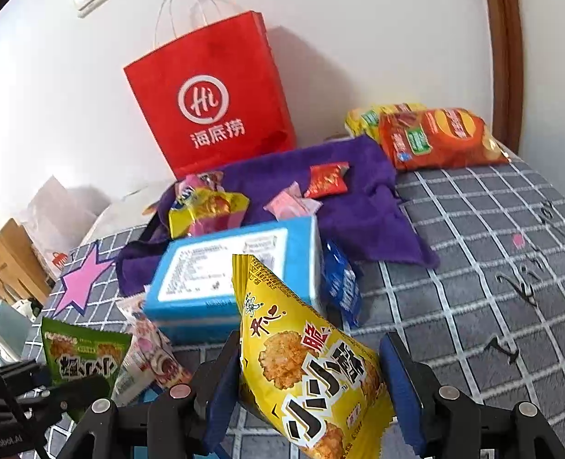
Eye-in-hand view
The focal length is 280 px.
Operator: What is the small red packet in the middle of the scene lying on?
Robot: The small red packet is lying on the purple cloth.
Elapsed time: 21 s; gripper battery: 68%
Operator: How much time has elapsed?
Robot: 21 s
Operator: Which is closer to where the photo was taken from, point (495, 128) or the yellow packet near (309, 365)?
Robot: The yellow packet near (309, 365).
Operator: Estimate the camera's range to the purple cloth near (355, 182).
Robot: Roughly 0.362 m.
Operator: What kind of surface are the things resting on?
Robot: They are resting on a dark grey cloth with a white grid pattern.
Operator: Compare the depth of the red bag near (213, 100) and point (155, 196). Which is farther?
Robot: Point (155, 196).
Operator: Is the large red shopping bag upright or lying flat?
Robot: The large red shopping bag is standing upright, tilted slightly to one side.
